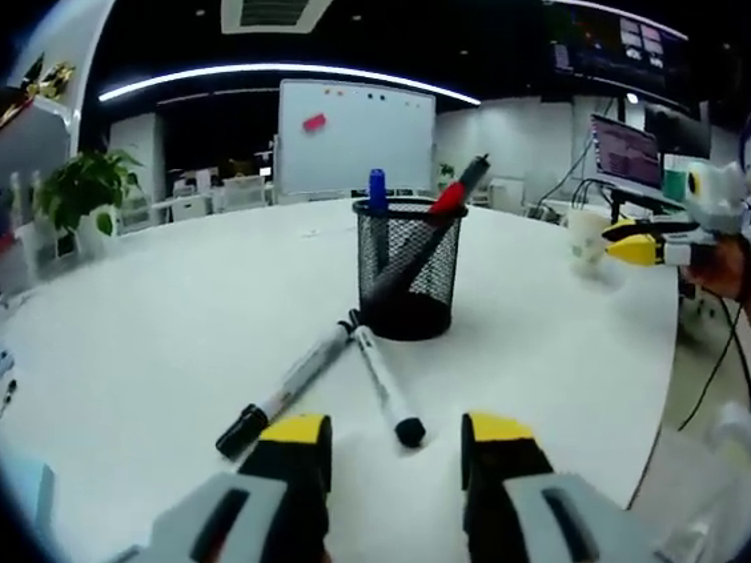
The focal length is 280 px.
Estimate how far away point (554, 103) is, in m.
3.696
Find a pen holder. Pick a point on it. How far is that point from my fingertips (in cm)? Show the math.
Where the fingertips would meet: pixel (391, 387), depth ≈ 12.4 cm
Pen holder: pixel (402, 241), depth ≈ 18.1 cm
Forward = object depth − fingertip depth = 18.1 − 12.4 = 5.7 cm
Right of the fingertips ≈ 0.7 cm
Down from the fingertips ≈ -7.6 cm
Distance = √(forward² + right² + down²) = √(5.7² + 0.7² + (-7.6)²) = 9.5 cm
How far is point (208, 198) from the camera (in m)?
2.494
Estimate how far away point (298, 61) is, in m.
2.882
